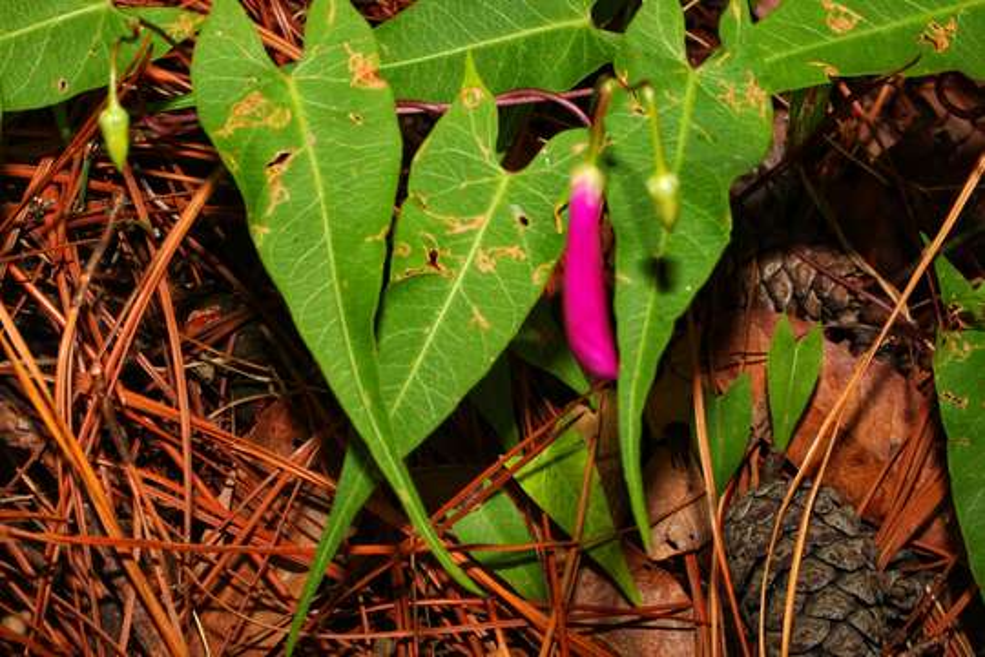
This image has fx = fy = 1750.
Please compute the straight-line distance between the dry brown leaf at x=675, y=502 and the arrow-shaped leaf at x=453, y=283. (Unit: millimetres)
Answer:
102 mm
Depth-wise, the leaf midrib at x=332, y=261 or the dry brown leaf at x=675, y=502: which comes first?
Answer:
the leaf midrib
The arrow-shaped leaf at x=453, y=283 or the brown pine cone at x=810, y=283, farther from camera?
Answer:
the brown pine cone
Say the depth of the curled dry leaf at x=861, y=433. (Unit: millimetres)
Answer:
439 mm
